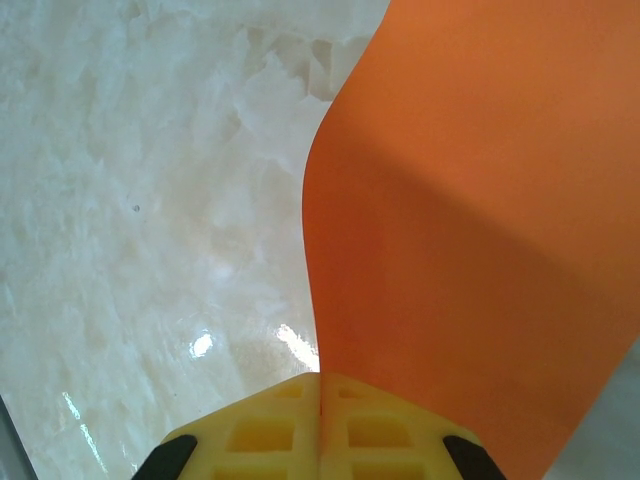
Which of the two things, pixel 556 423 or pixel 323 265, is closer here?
pixel 556 423

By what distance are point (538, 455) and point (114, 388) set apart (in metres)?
0.188

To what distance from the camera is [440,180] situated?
118 mm

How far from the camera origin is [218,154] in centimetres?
17.0

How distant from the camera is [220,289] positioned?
164mm

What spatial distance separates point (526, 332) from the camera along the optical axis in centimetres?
10.4

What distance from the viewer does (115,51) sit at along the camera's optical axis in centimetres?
21.6

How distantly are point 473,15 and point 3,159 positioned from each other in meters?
0.320

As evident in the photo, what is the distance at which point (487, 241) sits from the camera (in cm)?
11.1

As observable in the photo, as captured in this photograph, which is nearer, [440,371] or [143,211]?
[440,371]

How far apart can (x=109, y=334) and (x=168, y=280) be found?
53 millimetres

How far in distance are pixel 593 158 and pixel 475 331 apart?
0.055 metres

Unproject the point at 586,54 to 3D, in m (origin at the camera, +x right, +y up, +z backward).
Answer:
(0.070, 0.050, -0.102)

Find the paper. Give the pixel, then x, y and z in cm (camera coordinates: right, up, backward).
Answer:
(470, 230), at (4.3, 0.4, -11.4)

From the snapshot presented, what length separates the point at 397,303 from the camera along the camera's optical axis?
0.413 ft

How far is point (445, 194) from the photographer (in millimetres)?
118

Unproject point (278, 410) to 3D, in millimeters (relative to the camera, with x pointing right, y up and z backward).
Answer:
(-8, -31, -72)

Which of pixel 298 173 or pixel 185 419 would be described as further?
pixel 185 419
